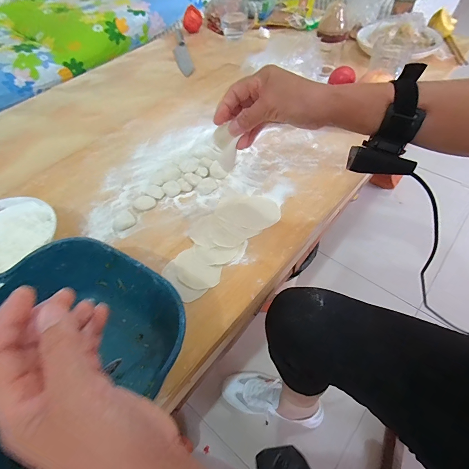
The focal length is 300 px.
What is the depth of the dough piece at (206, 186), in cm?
49.5
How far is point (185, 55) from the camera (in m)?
0.852
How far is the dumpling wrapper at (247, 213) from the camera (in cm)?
45.5
